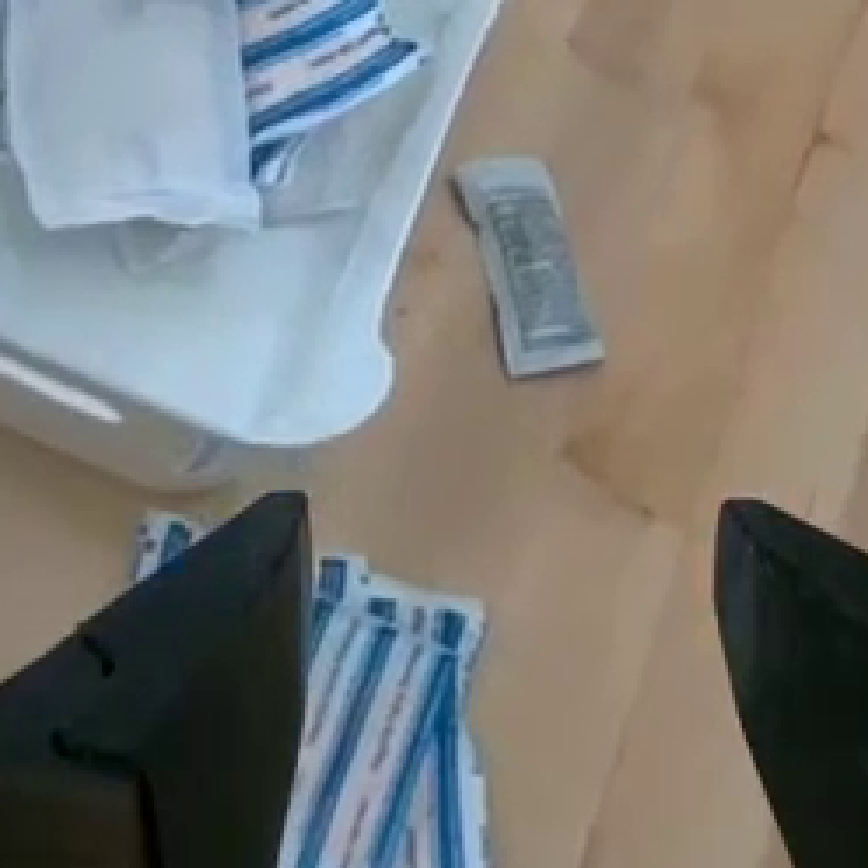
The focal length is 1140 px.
Can u tell how long the single small packet near (523, 264) is
=> 6.4 centimetres
